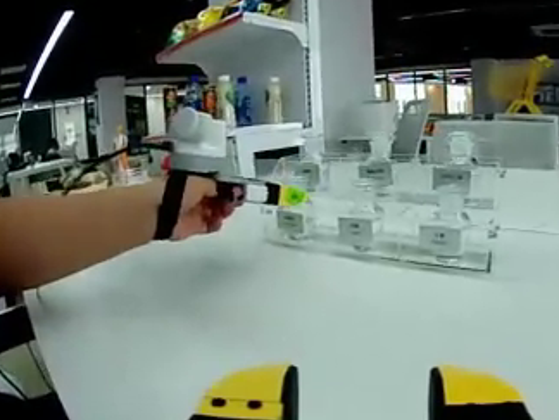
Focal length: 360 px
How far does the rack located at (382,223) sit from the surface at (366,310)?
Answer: 14.4 centimeters
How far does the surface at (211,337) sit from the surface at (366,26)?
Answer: 385.7 centimeters
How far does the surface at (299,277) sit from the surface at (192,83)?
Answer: 108.2 centimeters
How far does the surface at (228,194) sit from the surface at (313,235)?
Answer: 13.9 centimeters
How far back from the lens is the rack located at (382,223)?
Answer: 44.3 centimeters
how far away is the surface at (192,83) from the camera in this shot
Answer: 128.7 centimeters
